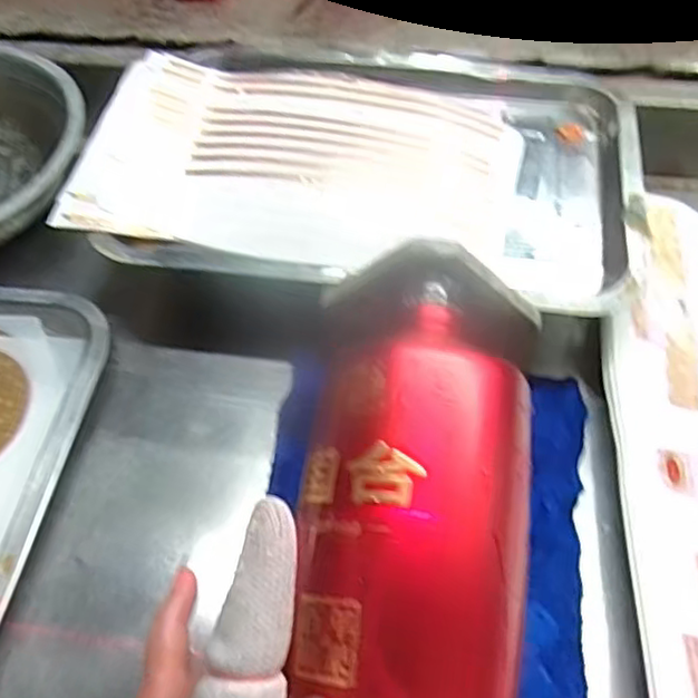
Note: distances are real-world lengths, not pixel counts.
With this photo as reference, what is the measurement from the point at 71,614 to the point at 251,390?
142 mm

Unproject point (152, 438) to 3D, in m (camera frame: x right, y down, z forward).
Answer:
(-0.107, 0.049, 0.399)

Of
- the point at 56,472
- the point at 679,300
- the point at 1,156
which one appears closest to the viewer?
the point at 56,472

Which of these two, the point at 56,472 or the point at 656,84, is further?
the point at 656,84

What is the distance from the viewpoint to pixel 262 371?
0.418m

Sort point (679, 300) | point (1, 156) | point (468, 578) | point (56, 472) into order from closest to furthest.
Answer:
point (468, 578)
point (56, 472)
point (679, 300)
point (1, 156)

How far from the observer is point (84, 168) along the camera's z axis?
426mm

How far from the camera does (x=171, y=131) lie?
1.460ft

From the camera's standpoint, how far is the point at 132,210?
41.3 centimetres

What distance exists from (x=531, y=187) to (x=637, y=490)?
0.611ft

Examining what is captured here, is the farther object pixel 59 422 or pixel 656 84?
pixel 656 84

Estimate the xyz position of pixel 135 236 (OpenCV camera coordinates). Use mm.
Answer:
(-119, -62, 410)

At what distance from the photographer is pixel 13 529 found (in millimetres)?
351

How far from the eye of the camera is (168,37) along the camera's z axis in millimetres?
568

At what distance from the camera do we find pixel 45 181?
17.67 inches

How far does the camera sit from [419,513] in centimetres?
23.6

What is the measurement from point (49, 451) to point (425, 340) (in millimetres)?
207

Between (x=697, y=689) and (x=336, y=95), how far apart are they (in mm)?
390

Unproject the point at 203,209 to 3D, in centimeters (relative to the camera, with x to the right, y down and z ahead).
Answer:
(-8.3, -8.0, 42.0)

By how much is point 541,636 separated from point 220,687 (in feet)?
0.484

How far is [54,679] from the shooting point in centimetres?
32.8

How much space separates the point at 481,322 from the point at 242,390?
0.514 feet
